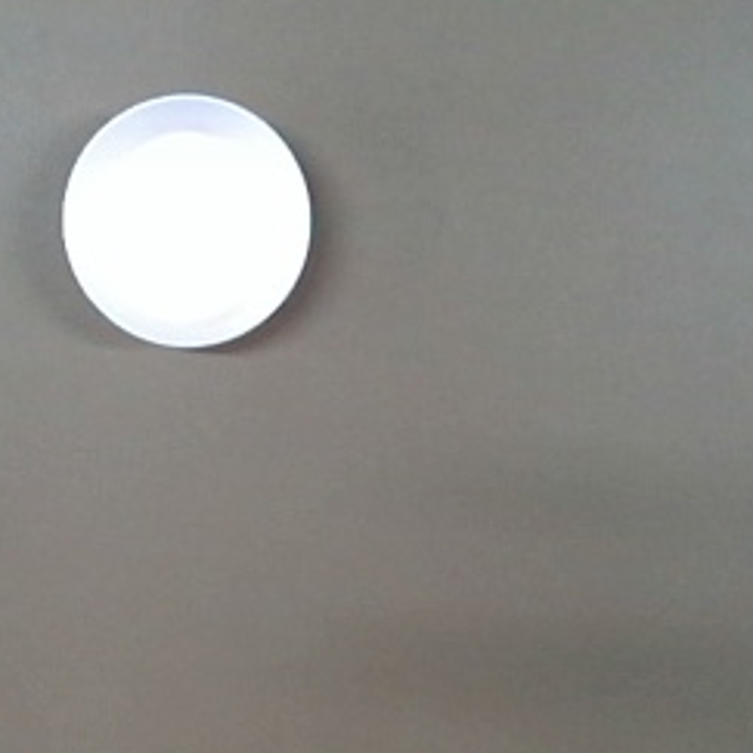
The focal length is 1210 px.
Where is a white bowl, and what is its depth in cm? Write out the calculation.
Location: (190, 196)
Opposite edges: (185, 94), (185, 345)
Size in the image = 345 - 94 = 251 px
True size ≈ 12.2 cm
Depth = focal length * true size / size in the image = 1210 * 12.2 / 251 = 58.8 cm
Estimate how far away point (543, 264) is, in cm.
62.2
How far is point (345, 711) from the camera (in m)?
0.664
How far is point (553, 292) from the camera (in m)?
0.624
